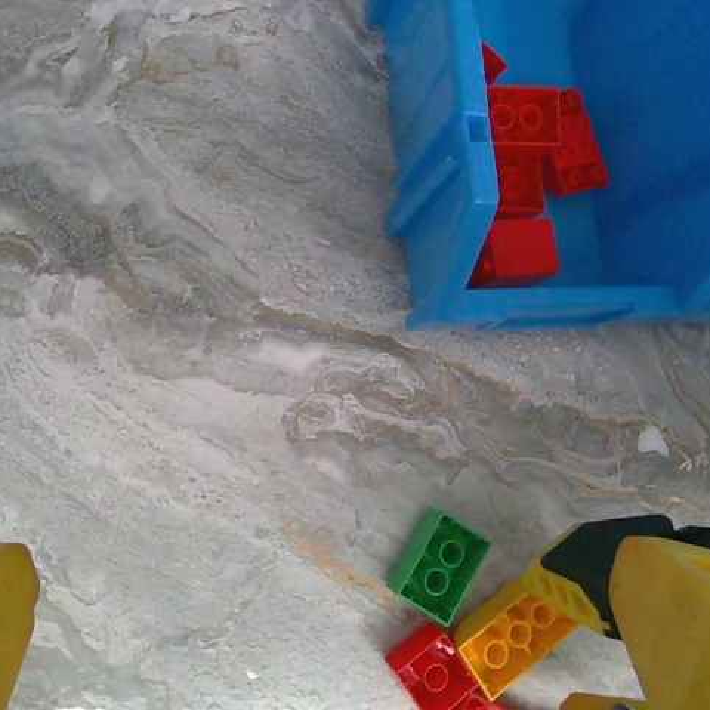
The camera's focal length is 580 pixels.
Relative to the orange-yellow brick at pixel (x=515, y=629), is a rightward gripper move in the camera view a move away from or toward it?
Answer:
Toward.
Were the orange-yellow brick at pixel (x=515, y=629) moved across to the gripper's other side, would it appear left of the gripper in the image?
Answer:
Yes.
